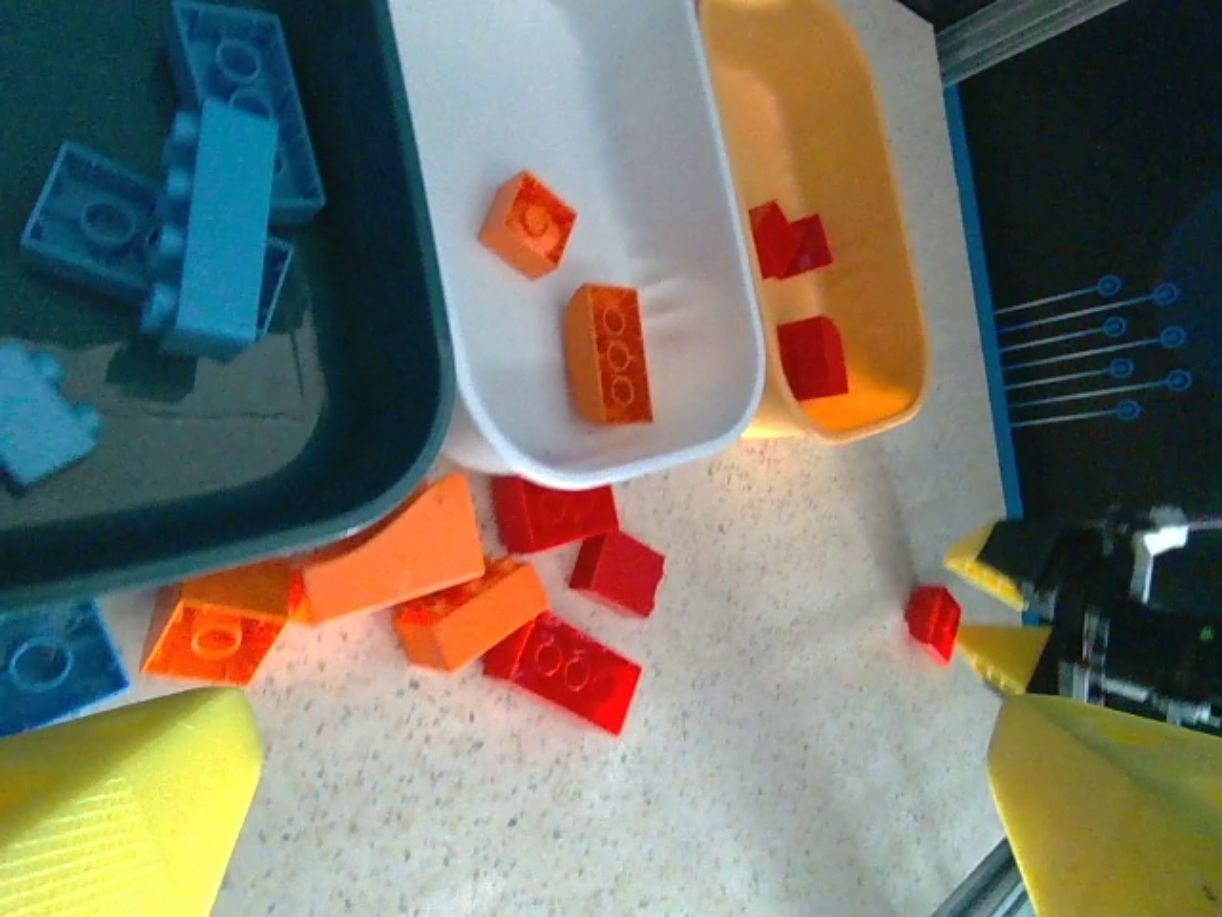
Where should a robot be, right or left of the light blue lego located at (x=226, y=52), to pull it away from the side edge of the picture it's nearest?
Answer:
right
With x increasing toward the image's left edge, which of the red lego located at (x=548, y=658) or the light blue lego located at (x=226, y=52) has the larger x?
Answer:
the light blue lego
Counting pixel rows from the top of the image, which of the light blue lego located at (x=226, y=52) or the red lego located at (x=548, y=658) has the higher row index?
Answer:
the red lego
